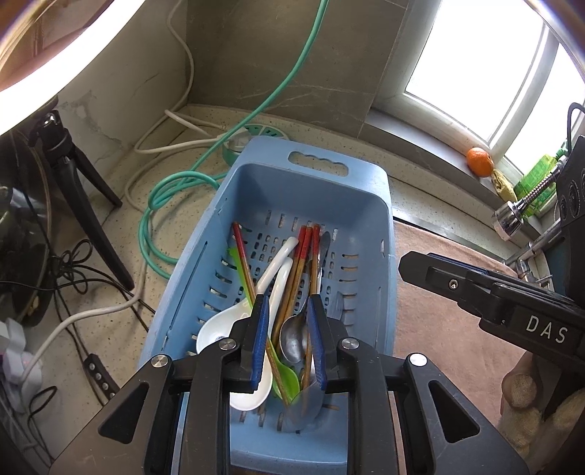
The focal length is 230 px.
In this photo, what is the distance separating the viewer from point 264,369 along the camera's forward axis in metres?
0.18

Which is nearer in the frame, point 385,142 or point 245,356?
point 245,356

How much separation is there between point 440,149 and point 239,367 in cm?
52.6

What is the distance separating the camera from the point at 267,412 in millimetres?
168

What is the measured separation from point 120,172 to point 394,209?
0.45 metres

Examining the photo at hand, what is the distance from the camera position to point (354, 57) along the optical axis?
25.0 centimetres

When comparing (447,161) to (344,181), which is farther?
(447,161)

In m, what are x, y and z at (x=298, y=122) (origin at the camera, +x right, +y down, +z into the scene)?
(0.019, -0.222, 0.371)

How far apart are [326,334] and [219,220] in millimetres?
159

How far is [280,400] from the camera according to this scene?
175 mm

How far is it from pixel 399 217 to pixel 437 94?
33.9cm

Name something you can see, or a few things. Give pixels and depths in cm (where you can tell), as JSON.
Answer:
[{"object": "blue slotted basket", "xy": [365, 204], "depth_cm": 24.3}, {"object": "faucet", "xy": [512, 215]}, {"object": "orange", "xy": [479, 161]}, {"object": "pink cloth", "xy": [450, 303]}, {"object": "green hose", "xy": [175, 190], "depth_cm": 25.4}, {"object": "green plastic spoon", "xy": [287, 376], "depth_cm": 17.9}]

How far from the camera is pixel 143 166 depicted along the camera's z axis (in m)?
0.30

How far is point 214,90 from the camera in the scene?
344 millimetres

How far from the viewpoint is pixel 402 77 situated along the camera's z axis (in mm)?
330

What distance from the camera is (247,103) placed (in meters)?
0.36

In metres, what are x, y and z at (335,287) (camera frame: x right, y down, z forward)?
(0.053, 0.050, 0.246)
